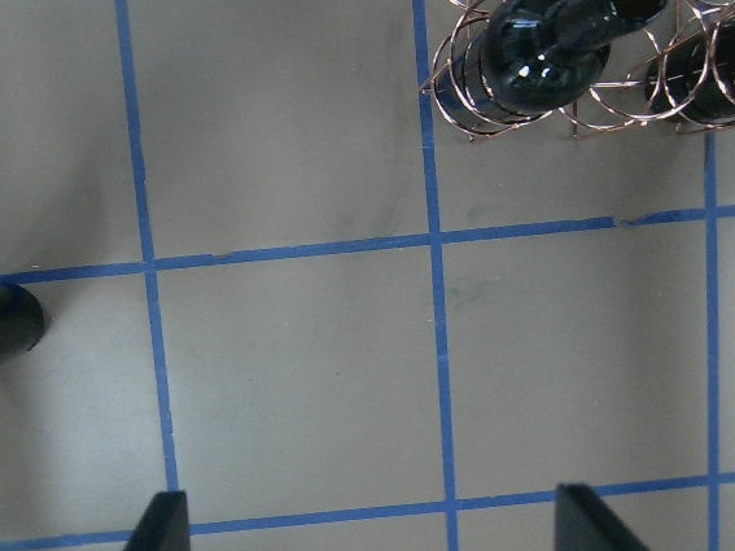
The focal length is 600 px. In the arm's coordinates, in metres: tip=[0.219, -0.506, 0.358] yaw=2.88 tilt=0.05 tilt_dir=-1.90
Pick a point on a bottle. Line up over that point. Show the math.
Bottle: pixel (541, 52)
Spot straight below the gripper: (337, 328)
Offset right in the image ≈ 0.108 m
Offset up in the image ≈ 0.170 m
Image right, in the arm's axes = (cos(yaw), sin(yaw)) = (cos(2.88), sin(2.88)) = (-0.966, 0.259)
Image up, in the arm's axes = (-sin(yaw), cos(yaw)) = (-0.259, -0.966)
Move = offset right * image right + offset up * image up = 0.108 * (-0.966, 0.259) + 0.170 * (-0.259, -0.966) = (-0.148, -0.136) m
New position = tip + move = (0.219, -0.506) + (-0.148, -0.136) = (0.071, -0.642) m
Length of the move = sqrt((-0.148)^2 + (-0.136)^2) = 0.201 m
Already lined up (within 0.02 m)? 0.201 >= 0.02, so no
